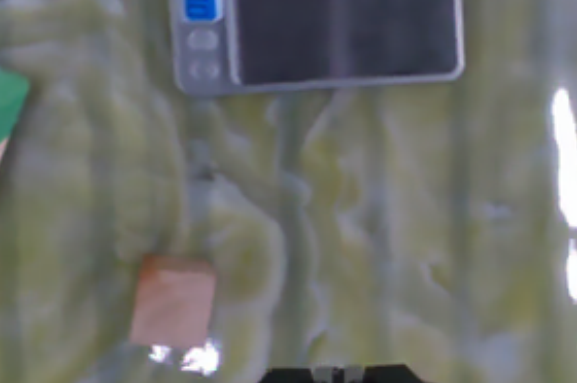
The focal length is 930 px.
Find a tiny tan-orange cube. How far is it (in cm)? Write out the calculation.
Location: (176, 283)
Opposite edges: (167, 344), (180, 258)
Span in the image = √((180 - 167)² + (344 - 258)²) = 87 px
Real span ≈ 3.5 cm
Distance = focal length × real span / span in the image = 930 × 3.5 / 87 = 37.4 cm
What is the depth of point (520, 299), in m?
0.448
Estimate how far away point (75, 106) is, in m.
0.397
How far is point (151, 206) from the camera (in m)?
0.407
